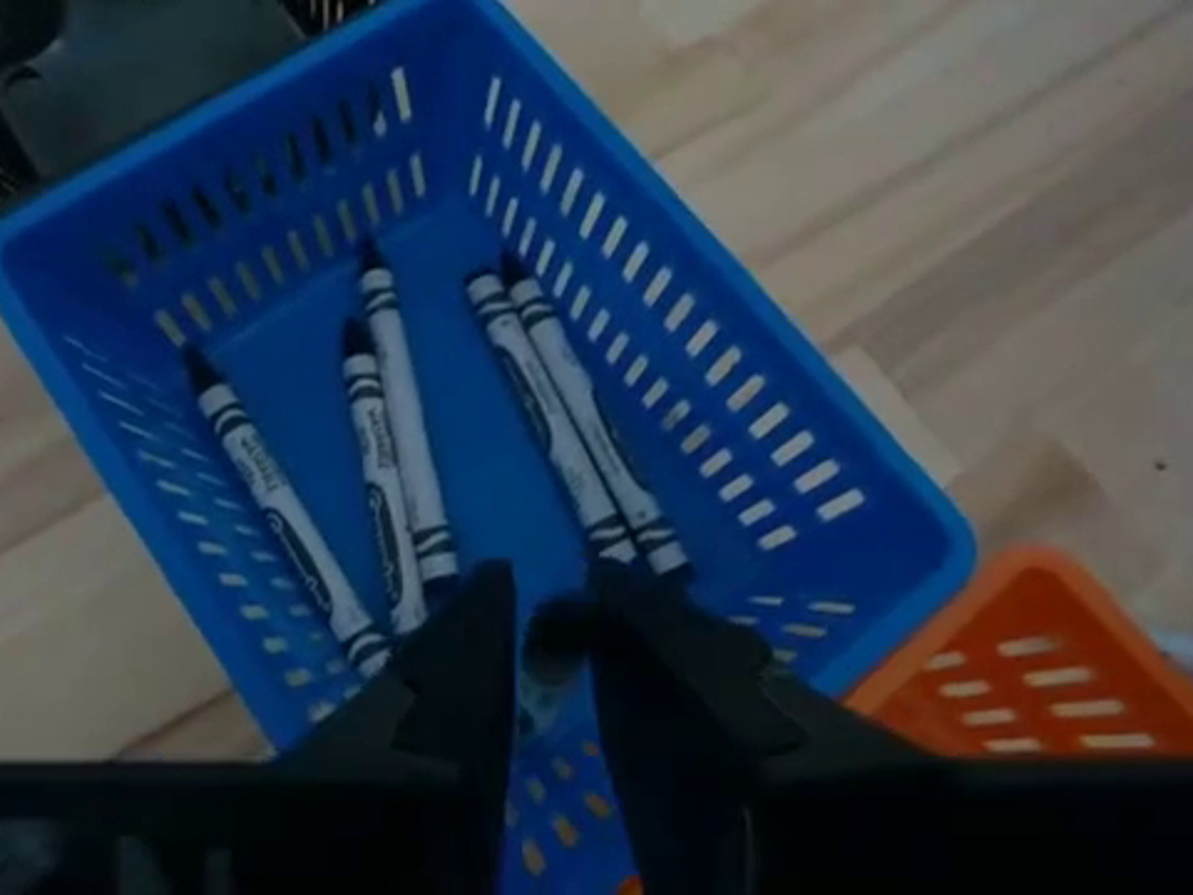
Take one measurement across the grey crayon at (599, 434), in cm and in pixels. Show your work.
Real size ~ 8.8 cm
Edge pixels: (503, 258), (675, 573)
Size in the image = sqrt((675 - 503)**2 + (573 - 258)**2) = 359 px
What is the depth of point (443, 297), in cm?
20.5
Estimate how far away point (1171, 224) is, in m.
0.224
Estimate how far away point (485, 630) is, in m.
0.080
